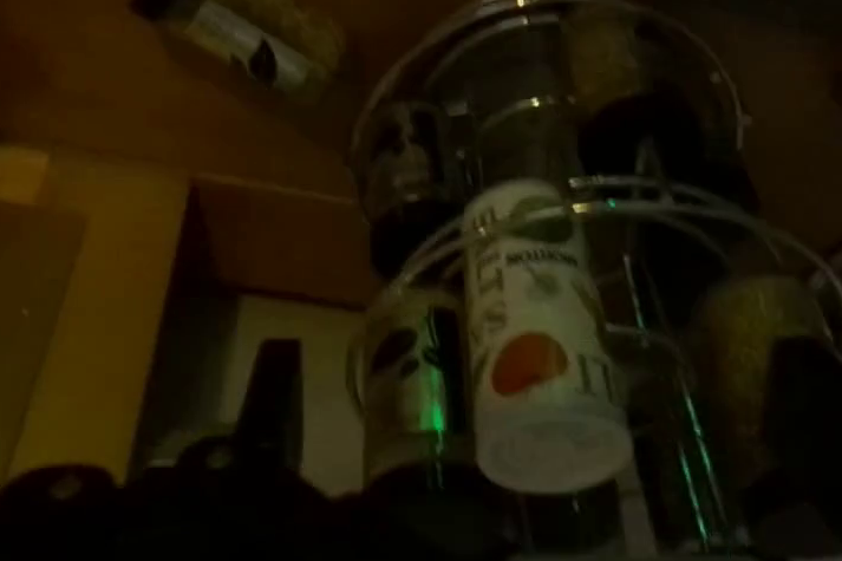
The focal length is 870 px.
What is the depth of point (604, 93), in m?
0.32
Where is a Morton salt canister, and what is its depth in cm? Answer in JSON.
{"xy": [550, 419], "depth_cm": 22.1}
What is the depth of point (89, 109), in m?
0.44
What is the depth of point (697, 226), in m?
0.29
